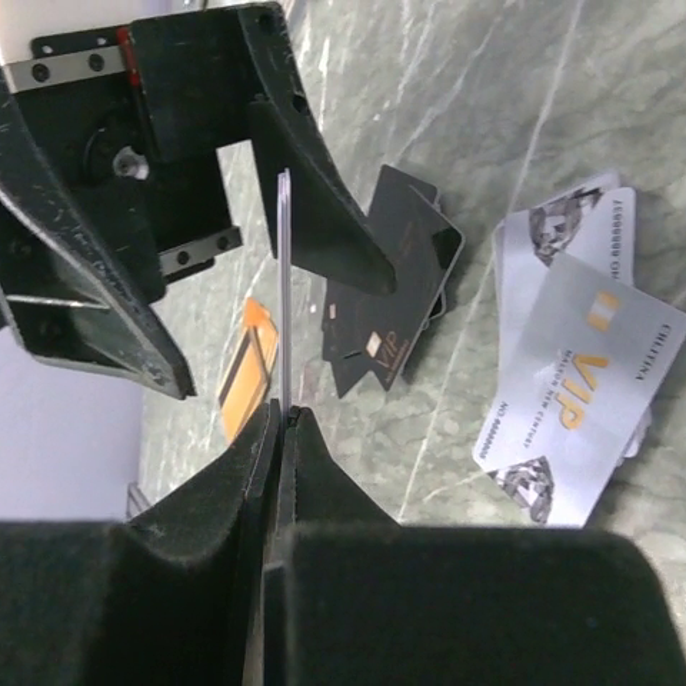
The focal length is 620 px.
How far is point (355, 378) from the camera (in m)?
0.343
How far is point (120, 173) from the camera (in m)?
0.230
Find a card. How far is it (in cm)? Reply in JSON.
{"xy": [603, 335], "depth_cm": 19.1}
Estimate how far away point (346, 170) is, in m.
0.368
